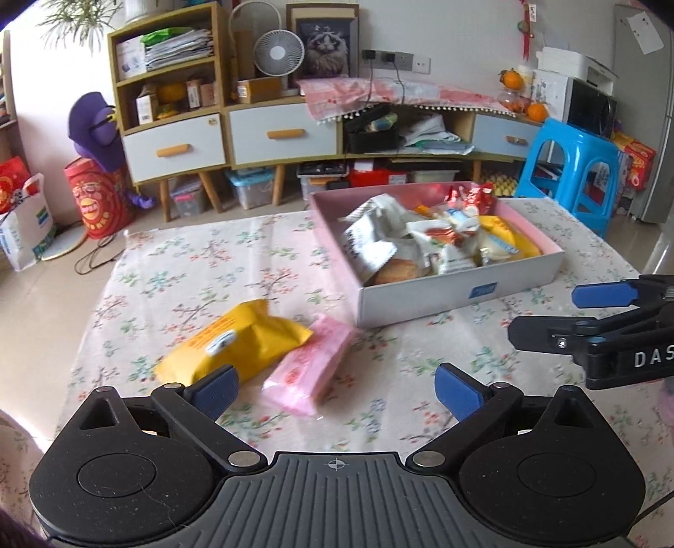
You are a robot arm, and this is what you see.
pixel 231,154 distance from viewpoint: 965 mm
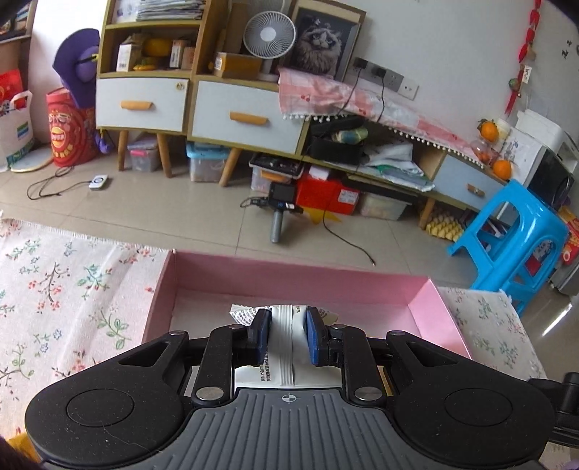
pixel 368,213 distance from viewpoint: 1075 mm
